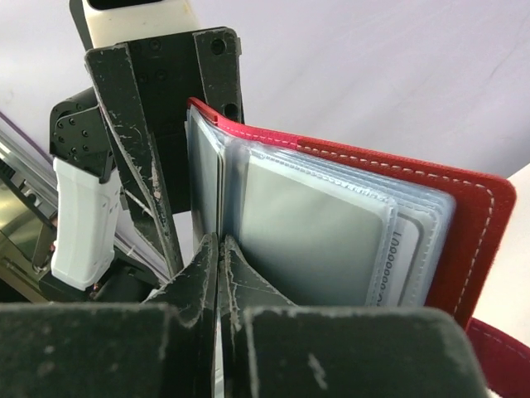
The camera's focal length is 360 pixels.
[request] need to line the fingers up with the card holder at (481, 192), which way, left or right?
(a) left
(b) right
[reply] (b) right
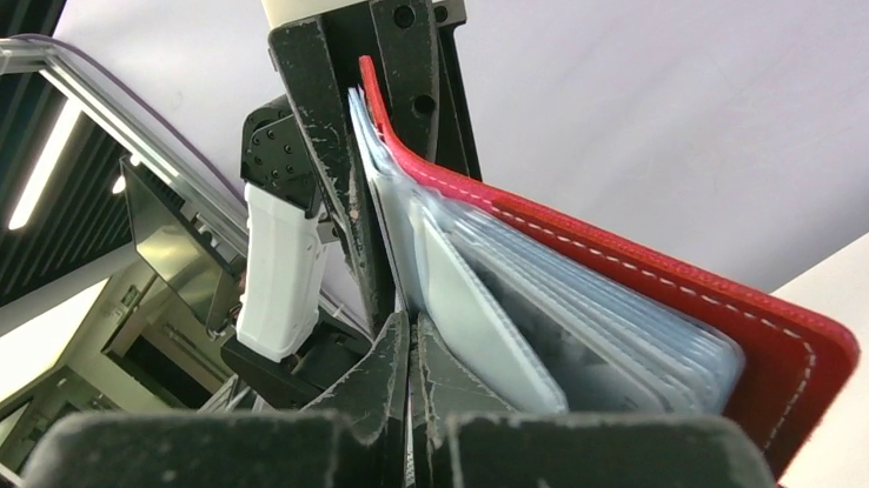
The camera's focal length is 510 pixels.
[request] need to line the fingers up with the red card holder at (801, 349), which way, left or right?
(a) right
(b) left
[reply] (a) right
